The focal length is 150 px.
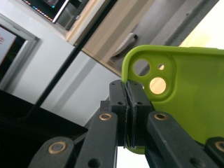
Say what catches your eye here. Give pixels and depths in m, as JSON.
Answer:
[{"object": "case", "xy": [201, 101], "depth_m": 0.104}]

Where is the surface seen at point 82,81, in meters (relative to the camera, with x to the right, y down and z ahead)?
(-0.276, -0.023, 1.436)

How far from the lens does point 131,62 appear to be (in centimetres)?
10.0

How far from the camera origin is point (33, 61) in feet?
3.975

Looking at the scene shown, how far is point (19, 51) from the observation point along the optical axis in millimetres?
1138

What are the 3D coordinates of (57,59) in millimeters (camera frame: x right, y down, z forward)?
(-455, -208, 1259)

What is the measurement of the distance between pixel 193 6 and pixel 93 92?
1250mm

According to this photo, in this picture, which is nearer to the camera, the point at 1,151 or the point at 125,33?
the point at 1,151

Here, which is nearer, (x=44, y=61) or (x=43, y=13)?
(x=44, y=61)

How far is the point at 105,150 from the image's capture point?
5.3 cm

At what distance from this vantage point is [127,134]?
0.083m

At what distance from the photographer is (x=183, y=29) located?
140.3 centimetres

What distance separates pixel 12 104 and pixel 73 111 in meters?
0.601

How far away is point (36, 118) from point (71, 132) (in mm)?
338

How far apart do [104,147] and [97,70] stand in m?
1.392

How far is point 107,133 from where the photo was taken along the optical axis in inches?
2.39

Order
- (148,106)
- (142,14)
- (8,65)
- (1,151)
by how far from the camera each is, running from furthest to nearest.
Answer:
(142,14) > (8,65) > (1,151) > (148,106)

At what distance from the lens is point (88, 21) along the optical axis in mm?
1203
